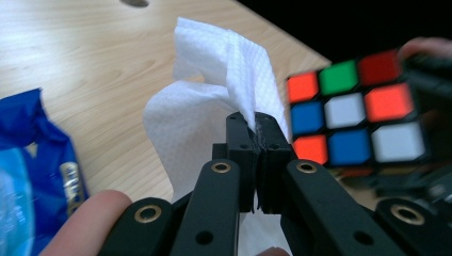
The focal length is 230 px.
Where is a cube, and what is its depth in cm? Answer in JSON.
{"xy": [352, 112], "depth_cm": 14.4}
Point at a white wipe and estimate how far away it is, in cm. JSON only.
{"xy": [213, 80], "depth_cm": 13.5}
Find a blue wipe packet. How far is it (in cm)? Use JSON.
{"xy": [32, 160], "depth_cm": 15.0}
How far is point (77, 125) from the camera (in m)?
0.216
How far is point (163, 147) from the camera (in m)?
0.150
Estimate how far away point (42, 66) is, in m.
0.250
